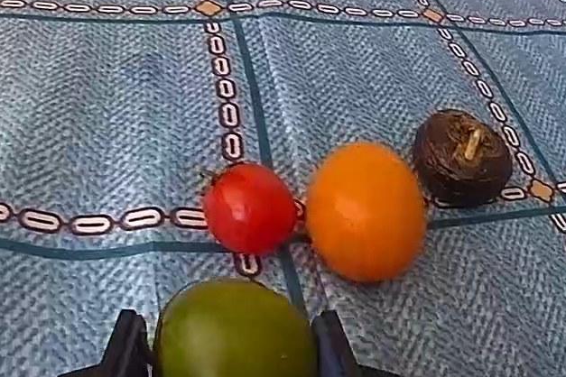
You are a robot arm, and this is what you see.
To get the dark brown fruit at column 461, row 156 sliding away from the red tomato at column 249, row 206, which side of it do I hit, left or right, camera view?
(a) right
(b) left
b
With focus locked on the green fruit at column 234, row 358, does the red tomato at column 249, row 206 sit in front of the focus or behind the focus?
(a) behind the focus
(b) in front of the focus
a
If an outpainting tool extended the scene outward past the red tomato at column 249, row 206, away from the dark brown fruit at column 461, row 156, which border would grow, right or left?
(a) right
(b) left
b
If the camera were focused on the dark brown fruit at column 461, row 156, would switching to the green fruit at column 234, row 358 mean focusing nearer?
(a) no
(b) yes
b
